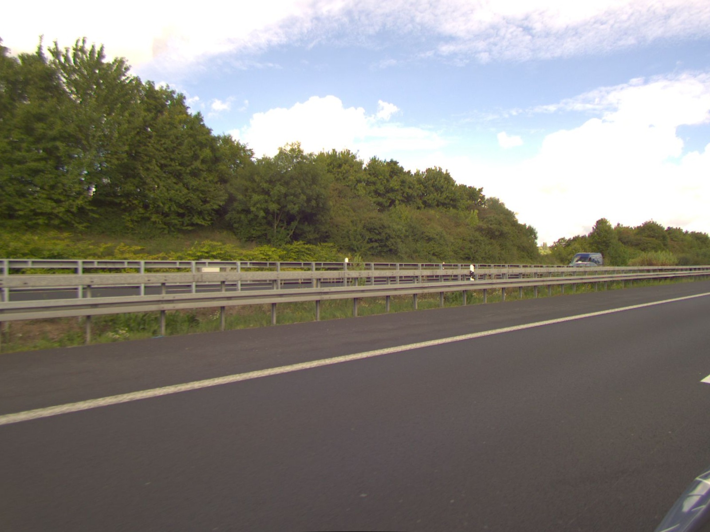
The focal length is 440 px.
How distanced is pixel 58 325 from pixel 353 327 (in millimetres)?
6725

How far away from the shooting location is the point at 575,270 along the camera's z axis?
2244cm

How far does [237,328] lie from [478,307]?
7.61 meters

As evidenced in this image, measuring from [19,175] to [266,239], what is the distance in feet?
53.5

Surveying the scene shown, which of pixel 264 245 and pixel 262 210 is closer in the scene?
pixel 262 210

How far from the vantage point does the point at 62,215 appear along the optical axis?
90.4 ft

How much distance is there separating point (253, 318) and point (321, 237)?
29.5 meters

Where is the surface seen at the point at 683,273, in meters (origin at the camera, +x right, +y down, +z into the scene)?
(24.37, 0.52, 32.61)

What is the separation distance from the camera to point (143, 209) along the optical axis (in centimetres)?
3095

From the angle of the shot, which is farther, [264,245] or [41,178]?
[264,245]

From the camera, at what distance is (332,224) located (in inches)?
1572

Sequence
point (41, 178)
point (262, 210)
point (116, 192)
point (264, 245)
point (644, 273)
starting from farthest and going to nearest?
point (264, 245), point (262, 210), point (116, 192), point (644, 273), point (41, 178)

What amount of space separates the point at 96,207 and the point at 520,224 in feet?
179

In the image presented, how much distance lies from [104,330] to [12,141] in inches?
996

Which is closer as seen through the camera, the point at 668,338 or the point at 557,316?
the point at 668,338

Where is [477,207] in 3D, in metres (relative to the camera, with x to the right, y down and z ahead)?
(16.84, -7.80, 60.55)

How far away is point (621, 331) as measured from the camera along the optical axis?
9.32 metres

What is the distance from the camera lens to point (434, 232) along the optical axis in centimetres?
4706

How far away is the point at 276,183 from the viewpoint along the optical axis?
3356 centimetres

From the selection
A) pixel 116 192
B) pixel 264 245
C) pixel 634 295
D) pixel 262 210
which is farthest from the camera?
pixel 264 245

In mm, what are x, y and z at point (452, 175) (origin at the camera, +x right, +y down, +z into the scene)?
(13681, -12271, 61699)

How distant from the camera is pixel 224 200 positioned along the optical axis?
34.8m

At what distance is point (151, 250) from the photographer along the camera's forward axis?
29.1 meters
